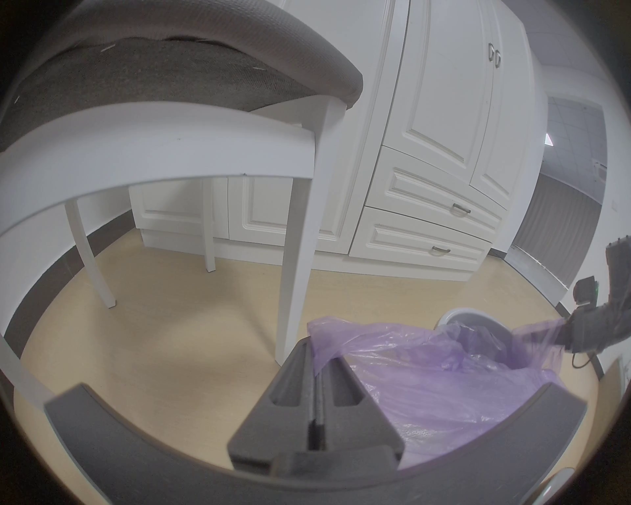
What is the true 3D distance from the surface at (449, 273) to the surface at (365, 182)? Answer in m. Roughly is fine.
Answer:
approx. 0.65 m
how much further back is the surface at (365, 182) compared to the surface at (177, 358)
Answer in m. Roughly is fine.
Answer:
approx. 0.21 m
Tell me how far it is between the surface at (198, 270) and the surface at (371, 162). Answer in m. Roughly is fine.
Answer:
approx. 0.62 m
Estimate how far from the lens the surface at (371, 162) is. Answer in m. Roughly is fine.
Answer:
approx. 0.43 m
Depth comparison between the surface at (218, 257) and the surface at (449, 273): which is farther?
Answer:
the surface at (449, 273)
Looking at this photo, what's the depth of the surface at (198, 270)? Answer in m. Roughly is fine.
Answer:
approx. 0.48 m
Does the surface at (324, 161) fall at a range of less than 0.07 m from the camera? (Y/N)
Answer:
N
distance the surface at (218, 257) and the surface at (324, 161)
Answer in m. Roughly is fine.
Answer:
approx. 0.56 m
